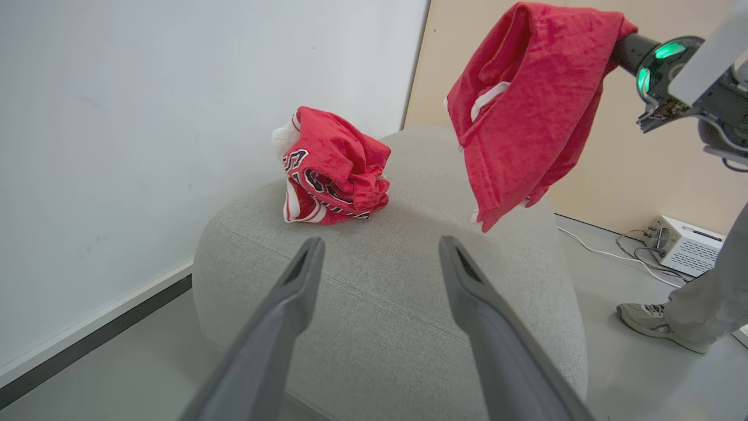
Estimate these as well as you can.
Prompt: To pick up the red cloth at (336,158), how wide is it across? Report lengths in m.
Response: 0.147

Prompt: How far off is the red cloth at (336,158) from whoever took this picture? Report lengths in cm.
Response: 35.0

